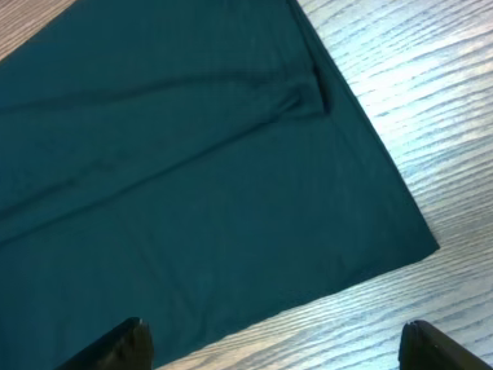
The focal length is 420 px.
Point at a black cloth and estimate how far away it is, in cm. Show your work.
Pixel: (153, 179)
Edge pixels: (37, 34), (170, 360)
Size in the image = √((170 - 37)² + (360 - 34)²) = 352 px
True size ≈ 31.7 cm
Distance from the camera = focal length × true size / size in the image = 420 × 31.7 / 352 = 37.8 cm
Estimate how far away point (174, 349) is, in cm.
36.0
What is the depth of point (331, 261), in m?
0.314
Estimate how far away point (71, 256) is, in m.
0.386
